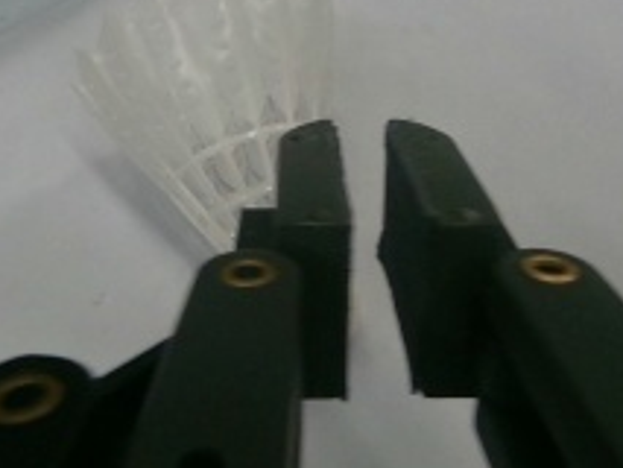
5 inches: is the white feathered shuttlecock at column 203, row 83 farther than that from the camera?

yes

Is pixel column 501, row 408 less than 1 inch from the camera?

no

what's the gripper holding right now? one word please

nothing

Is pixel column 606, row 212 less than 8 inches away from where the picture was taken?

yes

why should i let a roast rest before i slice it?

resting lets the juices settle back into the meat so less runs out when you cut it.

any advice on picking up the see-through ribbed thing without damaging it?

grip it gently so the thin ribbed skirt doesn't get bent or crushed.

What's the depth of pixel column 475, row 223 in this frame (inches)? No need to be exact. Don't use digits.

three inches

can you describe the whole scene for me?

a dark two-fingered gripper with brass-coloured rings at its joints reaches over a plain pale surface. a whitish, translucent shuttlecock lies behind the left finger, partly hidden by it. the picture is a bit blurry.

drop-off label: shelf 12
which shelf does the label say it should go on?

shelf 12

